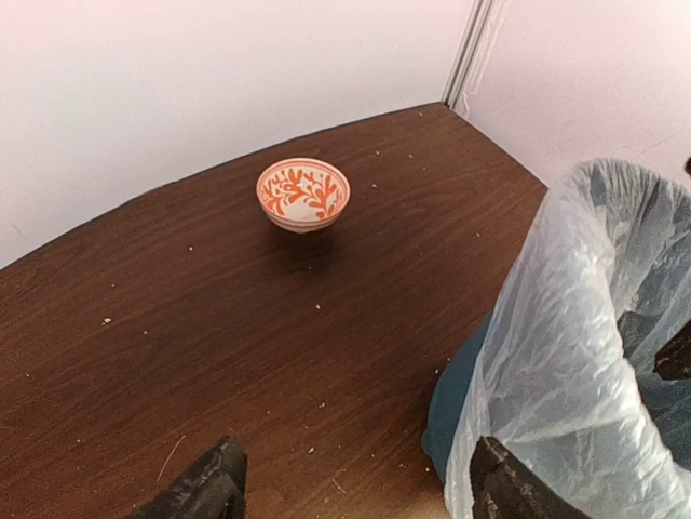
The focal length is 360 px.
1. Of the surface at [418, 366] and the surface at [645, 470], which sits deeper in the scene?
surface at [418, 366]
2. Relative to the camera, is the surface at [158, 283] farther off than the surface at [585, 146]? (yes/no)
No
3. For this image, is the surface at [423, 491] less than 16 centimeters away from the camera? (yes/no)
No
4. does the camera sit more than 12 centimeters from the surface at [520, 497]
(yes/no)
No
5. Depth of the surface at [629, 195] from the viewer (centimetres)? A rough figure will do. Digits only.
19
6. How far is the surface at [418, 366] located from the surface at [158, 283] (centimetres)? A rough figure will do. Digits only.
32
